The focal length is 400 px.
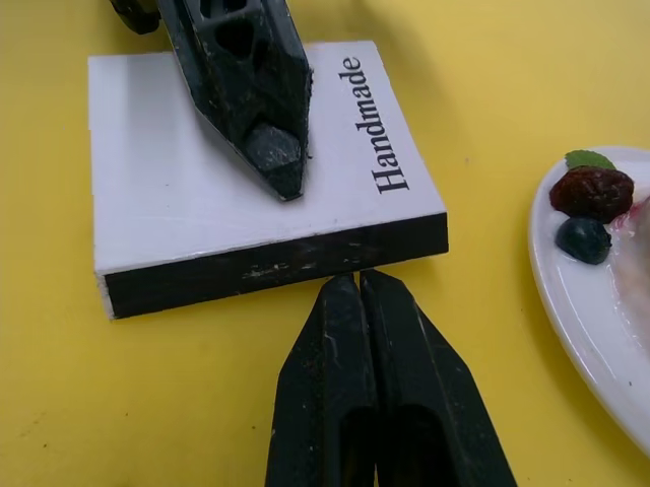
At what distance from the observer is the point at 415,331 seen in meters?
0.073

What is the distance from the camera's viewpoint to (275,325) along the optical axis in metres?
0.094

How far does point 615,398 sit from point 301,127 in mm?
99

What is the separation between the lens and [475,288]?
0.369 ft

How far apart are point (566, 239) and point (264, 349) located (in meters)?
0.088

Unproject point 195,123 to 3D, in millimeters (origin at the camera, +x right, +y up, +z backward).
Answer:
(-35, 31, -102)

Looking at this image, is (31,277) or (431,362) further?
(31,277)

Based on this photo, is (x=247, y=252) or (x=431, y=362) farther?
(x=247, y=252)

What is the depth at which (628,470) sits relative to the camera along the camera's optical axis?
96mm

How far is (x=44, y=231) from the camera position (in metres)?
0.094

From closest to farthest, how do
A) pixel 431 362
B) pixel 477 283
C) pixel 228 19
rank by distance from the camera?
pixel 431 362, pixel 228 19, pixel 477 283

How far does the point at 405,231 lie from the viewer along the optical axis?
0.333 ft

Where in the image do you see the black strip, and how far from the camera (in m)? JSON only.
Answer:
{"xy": [275, 268], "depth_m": 0.093}

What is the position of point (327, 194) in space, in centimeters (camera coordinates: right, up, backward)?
(0.0, 1.2, -10.0)

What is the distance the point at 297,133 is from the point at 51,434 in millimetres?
80

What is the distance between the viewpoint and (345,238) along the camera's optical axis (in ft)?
0.315

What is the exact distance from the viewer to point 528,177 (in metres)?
0.141

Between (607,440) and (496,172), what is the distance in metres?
0.086
